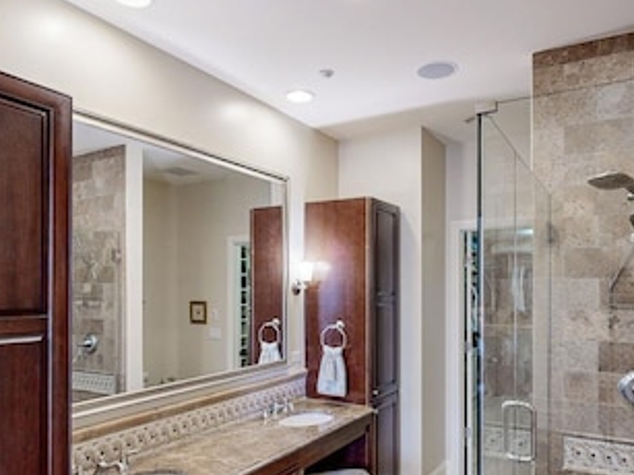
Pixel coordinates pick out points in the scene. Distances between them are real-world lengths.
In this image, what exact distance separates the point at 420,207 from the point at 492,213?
5.79 feet

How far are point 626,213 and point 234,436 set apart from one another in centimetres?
226

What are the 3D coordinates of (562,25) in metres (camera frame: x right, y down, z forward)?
(1.12, -0.95, 2.24)

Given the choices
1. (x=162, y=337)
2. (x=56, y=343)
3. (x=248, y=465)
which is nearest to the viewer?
(x=56, y=343)

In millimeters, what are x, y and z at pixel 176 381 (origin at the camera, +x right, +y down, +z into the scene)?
(-713, 754, 2522)

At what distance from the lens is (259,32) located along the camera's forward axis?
239 centimetres

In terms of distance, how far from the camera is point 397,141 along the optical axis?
12.2 feet

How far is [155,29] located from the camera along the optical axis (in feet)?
7.90

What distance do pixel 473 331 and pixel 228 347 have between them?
1460mm

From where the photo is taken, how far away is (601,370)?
86.7 inches

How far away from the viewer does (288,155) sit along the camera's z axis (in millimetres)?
3435

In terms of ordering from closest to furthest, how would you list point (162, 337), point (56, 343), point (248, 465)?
point (56, 343) → point (248, 465) → point (162, 337)

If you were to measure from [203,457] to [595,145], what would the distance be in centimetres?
239

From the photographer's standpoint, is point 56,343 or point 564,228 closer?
point 56,343

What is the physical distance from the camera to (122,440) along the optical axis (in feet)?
7.12

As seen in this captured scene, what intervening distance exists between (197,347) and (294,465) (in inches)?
32.6

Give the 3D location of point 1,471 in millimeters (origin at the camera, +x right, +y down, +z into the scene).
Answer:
(-808, 611, 1268)

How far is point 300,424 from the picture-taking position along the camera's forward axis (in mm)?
2830

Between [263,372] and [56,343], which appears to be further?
[263,372]

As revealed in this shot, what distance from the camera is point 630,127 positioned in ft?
7.36

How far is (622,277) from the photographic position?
2.19 metres

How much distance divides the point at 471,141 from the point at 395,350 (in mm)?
1788

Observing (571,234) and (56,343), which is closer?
(56,343)
